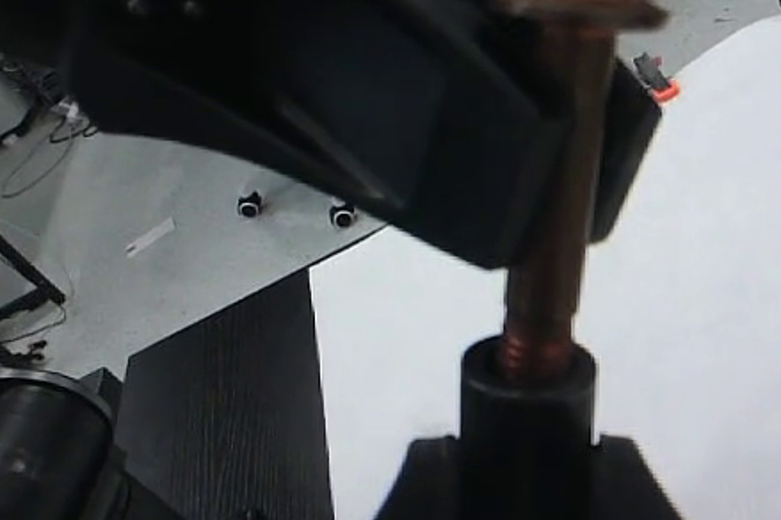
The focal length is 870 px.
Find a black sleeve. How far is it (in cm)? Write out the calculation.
Pixel: (523, 467)
Edges: (459, 473), (589, 484)
Span in the image = √((589 − 459)² + (484 − 473)²) = 130 px
Physical span ≈ 1.6 cm
Distance = focal length × physical span ÷ span in the image = 870 × 1.6 ÷ 130 = 10.7 cm
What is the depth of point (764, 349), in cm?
44.1
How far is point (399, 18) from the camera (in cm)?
10.2
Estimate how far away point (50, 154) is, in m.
3.286
